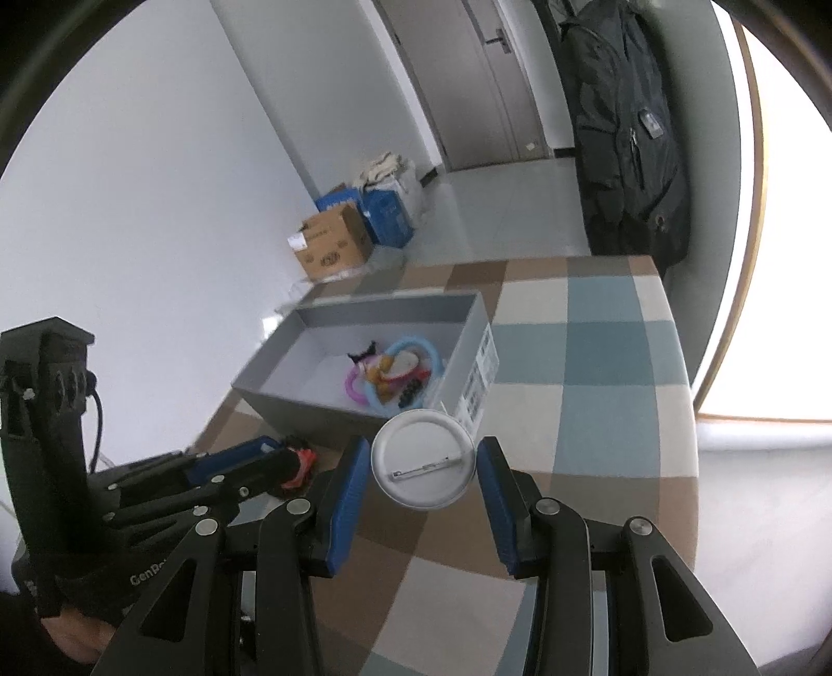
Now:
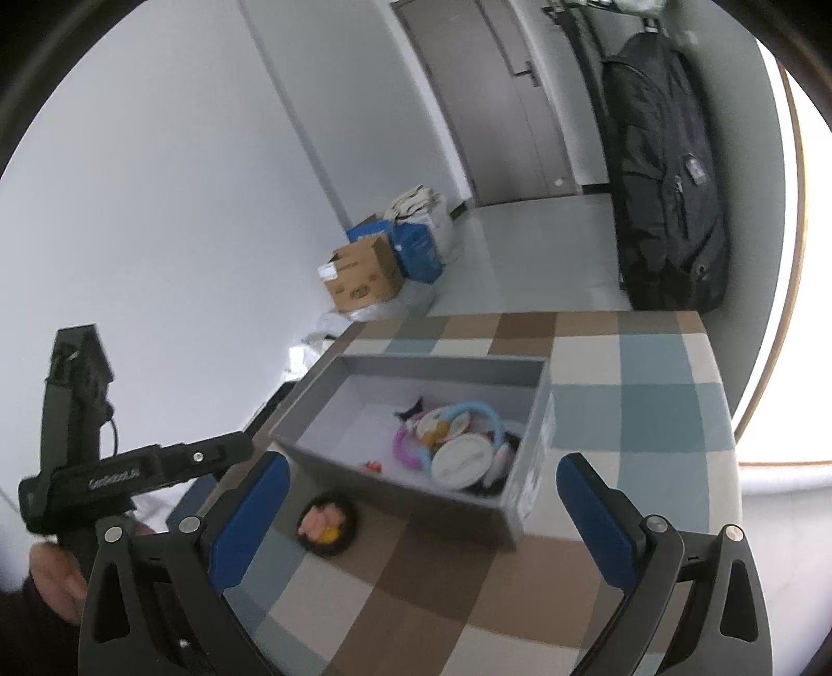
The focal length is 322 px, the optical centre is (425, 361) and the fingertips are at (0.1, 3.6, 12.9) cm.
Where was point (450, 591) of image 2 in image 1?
[397, 522]
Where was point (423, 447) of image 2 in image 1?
[369, 384]
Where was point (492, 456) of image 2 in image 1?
[428, 387]
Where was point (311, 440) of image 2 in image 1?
[271, 387]
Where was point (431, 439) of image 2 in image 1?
[376, 374]
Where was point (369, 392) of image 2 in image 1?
[327, 343]
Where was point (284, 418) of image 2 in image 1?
[245, 369]
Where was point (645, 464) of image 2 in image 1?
[590, 396]
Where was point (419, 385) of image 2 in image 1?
[368, 329]
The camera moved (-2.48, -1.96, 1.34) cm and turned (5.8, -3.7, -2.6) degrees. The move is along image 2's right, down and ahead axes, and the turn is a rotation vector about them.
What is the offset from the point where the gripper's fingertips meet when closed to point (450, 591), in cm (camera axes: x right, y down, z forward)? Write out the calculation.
In image 1: (397, 522)
Lens distortion: too large to triangulate
Depth by eye ≈ 14.9 cm
Right of the camera ≈ 1.4 cm
Down from the camera ≈ 13.1 cm
From the fingertips = (right, down, depth) - fingertips = (1.4, 13.1, 14.9) - (0.1, 3.6, 12.9) = (1.3, 9.5, 2.0) cm
Would the fingertips close on that exact spot? no
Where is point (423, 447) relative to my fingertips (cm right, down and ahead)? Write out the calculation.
In image 1: (369, 384)
Lens distortion: small
With the camera's turn undone = (369, 384) rotated by (-5.8, 3.7, 2.6) degrees = (388, 415)
Parallax in x = 388 - 423 = -35 px
Pixels from centre = 388 - 425 = -37 px
Depth = (focal length * move right - pixels from centre * move ahead) / parallax = (322 * (-2.48) - (-37) * 1.34) / (-35) = (-798.56 - (-49.58)) / (-35) = -748.98 / (-35) = 21.4 cm
Right of the camera ≈ -0.1 cm
Down from the camera ≈ 5.9 cm
From the fingertips = (right, down, depth) - fingertips = (-0.1, 5.9, 21.4) - (0.1, 3.6, 12.9) = (-0.2, 2.3, 8.5) cm
Would the fingertips close on that exact spot? no
